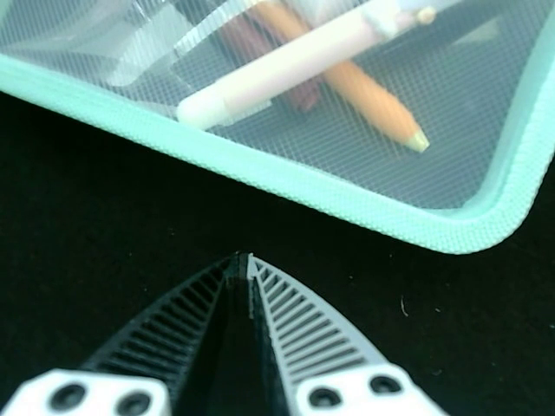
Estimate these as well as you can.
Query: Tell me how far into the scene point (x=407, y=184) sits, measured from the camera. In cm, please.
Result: Its depth is about 13.9 cm.
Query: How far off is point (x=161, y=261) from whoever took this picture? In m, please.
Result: Estimated at 0.155 m.
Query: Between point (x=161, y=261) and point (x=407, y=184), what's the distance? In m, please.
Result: 0.098 m
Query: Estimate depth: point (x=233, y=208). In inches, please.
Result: Close to 6.0 in.
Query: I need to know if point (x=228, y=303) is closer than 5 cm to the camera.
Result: no
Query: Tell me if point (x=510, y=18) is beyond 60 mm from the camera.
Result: yes
